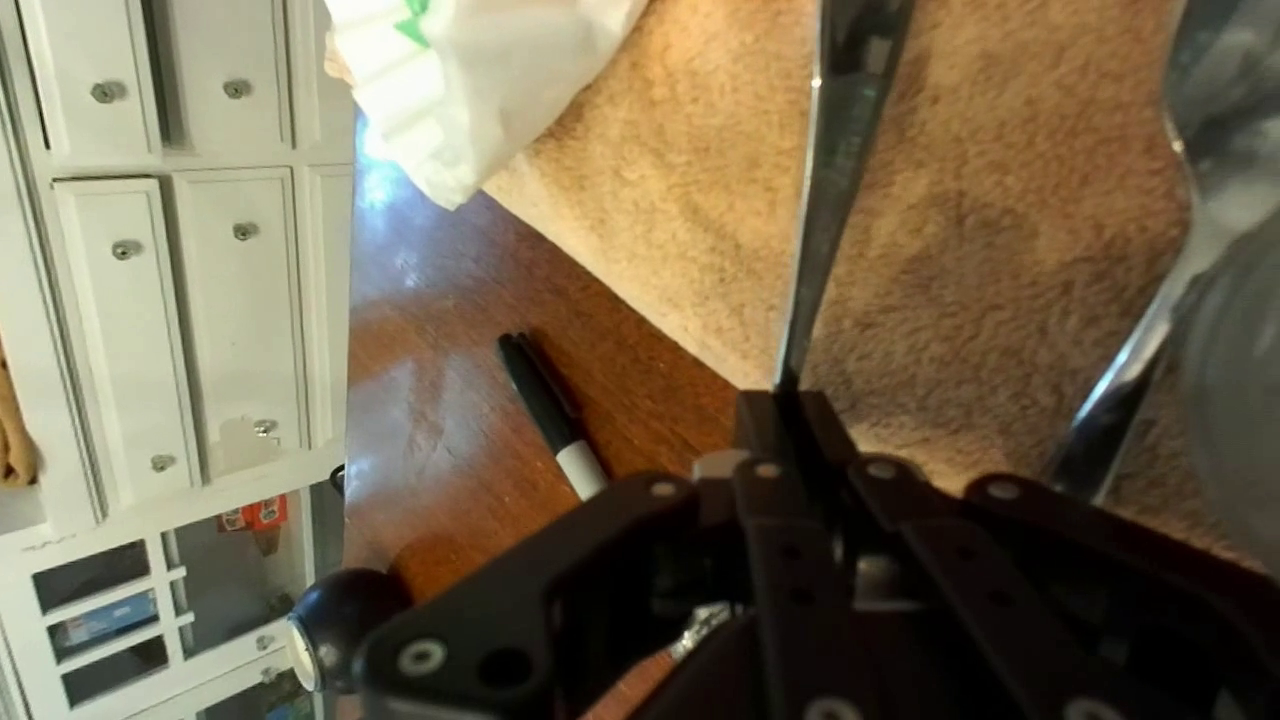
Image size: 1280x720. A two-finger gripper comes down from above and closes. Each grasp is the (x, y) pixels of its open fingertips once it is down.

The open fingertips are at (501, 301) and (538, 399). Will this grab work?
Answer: No

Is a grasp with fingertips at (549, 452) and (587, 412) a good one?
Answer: Yes

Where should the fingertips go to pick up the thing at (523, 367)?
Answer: [[505, 397], [543, 314]]

